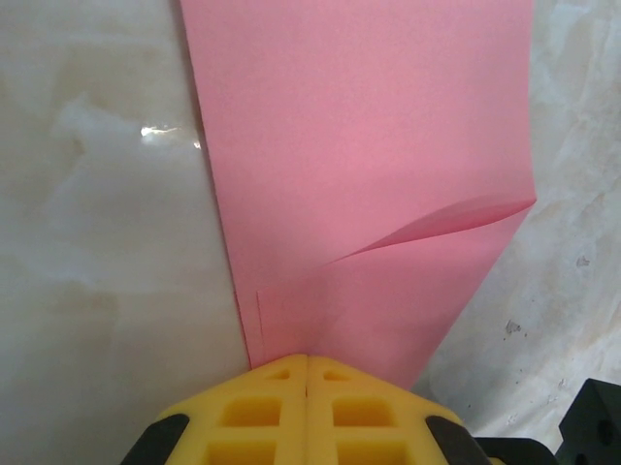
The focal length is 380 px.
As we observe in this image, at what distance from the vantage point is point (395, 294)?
10.5 centimetres

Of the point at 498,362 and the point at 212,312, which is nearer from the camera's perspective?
the point at 212,312

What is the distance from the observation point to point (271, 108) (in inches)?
2.84

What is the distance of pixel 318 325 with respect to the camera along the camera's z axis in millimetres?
92

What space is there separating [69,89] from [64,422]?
0.057 m

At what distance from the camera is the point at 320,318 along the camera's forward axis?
3.63 inches

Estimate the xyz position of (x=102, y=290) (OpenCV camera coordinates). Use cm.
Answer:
(-3.4, 0.9, 6.5)

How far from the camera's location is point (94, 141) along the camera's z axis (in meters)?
0.058

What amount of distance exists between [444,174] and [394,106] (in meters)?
0.027

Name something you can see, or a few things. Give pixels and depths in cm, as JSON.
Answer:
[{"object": "pink paper", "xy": [368, 145], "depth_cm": 8.7}]

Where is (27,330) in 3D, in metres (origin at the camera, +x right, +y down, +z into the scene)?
(-0.044, 0.015, 0.060)

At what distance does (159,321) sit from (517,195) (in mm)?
116

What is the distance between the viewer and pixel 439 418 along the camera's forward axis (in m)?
0.063

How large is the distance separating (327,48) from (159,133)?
0.122 feet

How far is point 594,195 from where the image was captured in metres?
0.158

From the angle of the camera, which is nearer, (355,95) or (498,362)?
(355,95)

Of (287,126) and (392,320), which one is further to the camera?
(392,320)

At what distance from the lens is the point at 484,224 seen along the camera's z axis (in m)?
0.121
